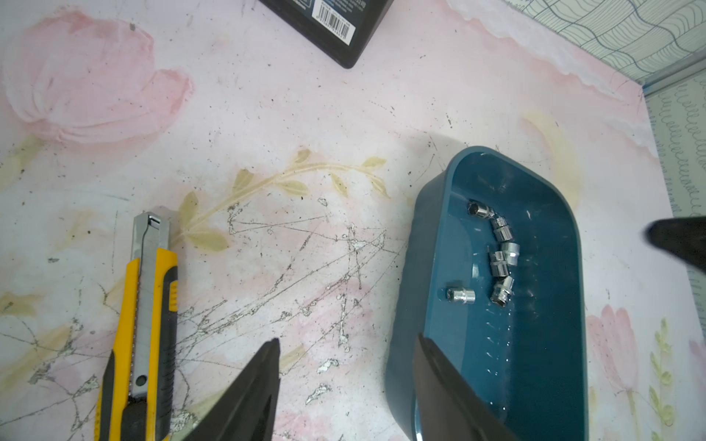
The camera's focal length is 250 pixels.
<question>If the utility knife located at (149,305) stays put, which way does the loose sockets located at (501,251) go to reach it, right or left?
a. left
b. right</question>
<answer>a</answer>
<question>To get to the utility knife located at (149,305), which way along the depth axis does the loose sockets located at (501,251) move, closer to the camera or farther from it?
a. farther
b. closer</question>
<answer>b</answer>
